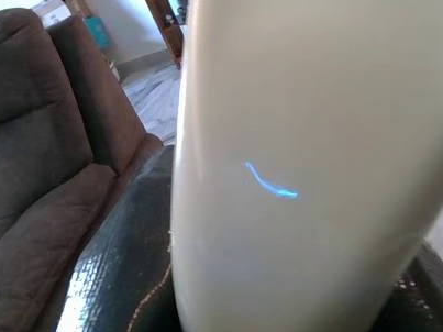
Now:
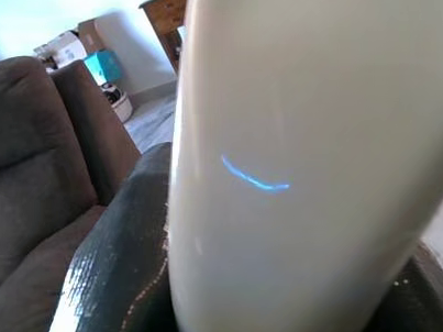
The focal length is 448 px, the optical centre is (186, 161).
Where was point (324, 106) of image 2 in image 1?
out of view
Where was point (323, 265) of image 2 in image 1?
moved
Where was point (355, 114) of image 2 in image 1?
out of view
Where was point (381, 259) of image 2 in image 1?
on the gripper
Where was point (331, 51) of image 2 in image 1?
out of view
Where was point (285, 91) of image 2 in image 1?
out of view
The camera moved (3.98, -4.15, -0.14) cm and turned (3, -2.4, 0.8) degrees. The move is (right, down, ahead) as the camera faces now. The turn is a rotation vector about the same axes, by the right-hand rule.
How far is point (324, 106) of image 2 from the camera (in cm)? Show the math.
Same point in image 1: out of view, so can't triangulate
Estimated depth ≈ 6.3 cm
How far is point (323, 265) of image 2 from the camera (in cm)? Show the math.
Same point in image 1: it moved, so can't triangulate
Estimated depth ≈ 7.0 cm
